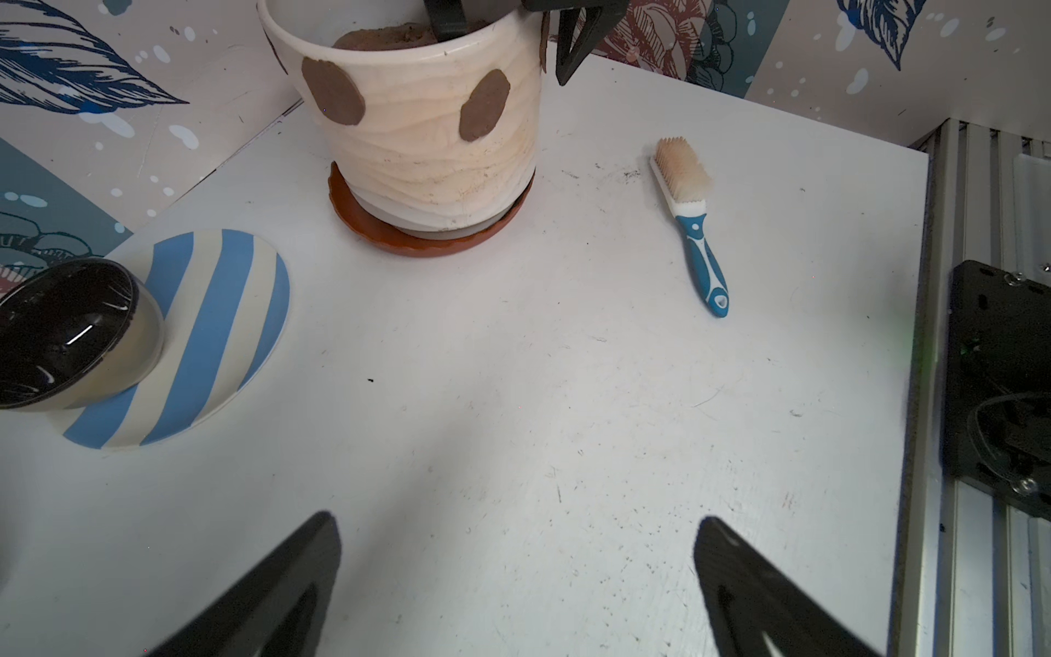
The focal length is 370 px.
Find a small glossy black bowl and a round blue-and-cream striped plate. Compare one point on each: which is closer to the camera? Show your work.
Small glossy black bowl: at (82, 322), depth ~ 29.7 cm
Round blue-and-cream striped plate: at (213, 275), depth ~ 35.6 cm
Compare the depths: 29.7 < 35.6
Closer to the camera: small glossy black bowl
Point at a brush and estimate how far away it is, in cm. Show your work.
Pixel: (684, 181)
Opposite edges: (669, 138), (729, 304)
Size in the image = sqrt((729 - 669)**2 + (304 - 138)**2) = 177 px
Real size ~ 17.7 cm
Depth = focal length * real size / size in the image = 370 * 17.7 / 177 = 37.0 cm
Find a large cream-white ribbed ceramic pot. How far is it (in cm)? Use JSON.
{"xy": [432, 147], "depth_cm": 25.3}
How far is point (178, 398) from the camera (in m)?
0.299
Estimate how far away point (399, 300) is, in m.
0.342
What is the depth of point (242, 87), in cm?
46.8
